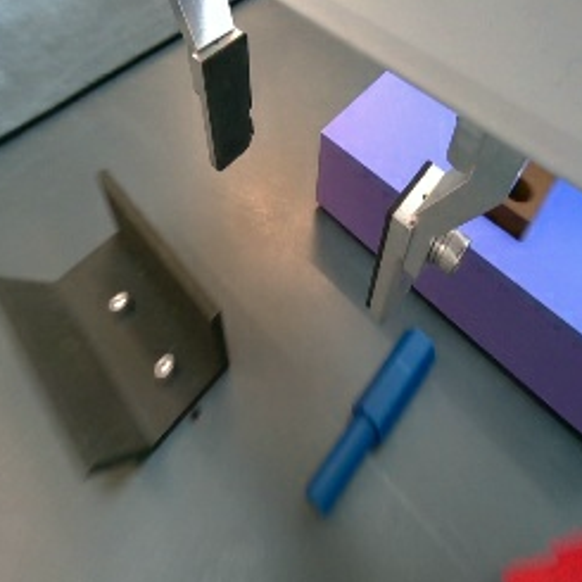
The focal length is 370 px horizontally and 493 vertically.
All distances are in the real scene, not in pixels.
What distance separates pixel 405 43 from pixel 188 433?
19.4 cm

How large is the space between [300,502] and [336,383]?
0.190 ft

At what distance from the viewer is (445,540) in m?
0.20

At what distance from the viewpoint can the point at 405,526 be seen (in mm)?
198

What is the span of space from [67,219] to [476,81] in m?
0.30

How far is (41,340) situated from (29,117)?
0.21m

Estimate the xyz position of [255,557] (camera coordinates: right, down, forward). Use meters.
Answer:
(-0.018, 0.103, 0.189)

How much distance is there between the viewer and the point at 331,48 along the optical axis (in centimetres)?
40.2

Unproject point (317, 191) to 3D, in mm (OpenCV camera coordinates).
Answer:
(20, -58, 288)

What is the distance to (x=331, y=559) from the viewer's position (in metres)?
0.19

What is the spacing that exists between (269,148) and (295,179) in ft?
0.12

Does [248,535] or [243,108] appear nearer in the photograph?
[243,108]

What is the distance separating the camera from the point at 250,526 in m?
0.20

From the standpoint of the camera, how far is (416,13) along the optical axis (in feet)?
0.21

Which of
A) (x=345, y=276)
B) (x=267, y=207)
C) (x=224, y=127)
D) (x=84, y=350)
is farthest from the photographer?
(x=267, y=207)

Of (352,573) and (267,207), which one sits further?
(267,207)

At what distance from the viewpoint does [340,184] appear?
10.46 inches

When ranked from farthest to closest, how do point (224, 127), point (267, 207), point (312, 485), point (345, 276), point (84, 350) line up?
point (267, 207), point (345, 276), point (84, 350), point (312, 485), point (224, 127)

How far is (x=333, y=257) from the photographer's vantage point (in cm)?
27.6

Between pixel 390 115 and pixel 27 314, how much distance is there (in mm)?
254

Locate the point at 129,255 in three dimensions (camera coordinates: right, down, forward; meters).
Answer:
(-0.116, -0.019, 0.263)

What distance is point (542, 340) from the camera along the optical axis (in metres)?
0.21

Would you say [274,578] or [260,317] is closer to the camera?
[274,578]
